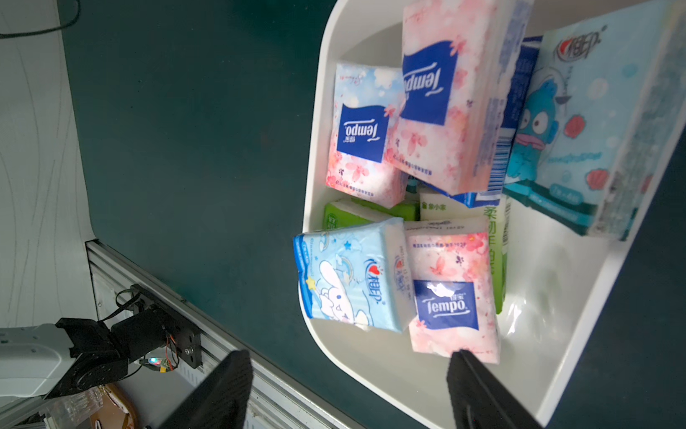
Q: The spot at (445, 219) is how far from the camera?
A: 18.6 centimetres.
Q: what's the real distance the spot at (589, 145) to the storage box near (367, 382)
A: 18.3 centimetres.
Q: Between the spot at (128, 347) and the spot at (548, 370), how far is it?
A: 51.6 centimetres.
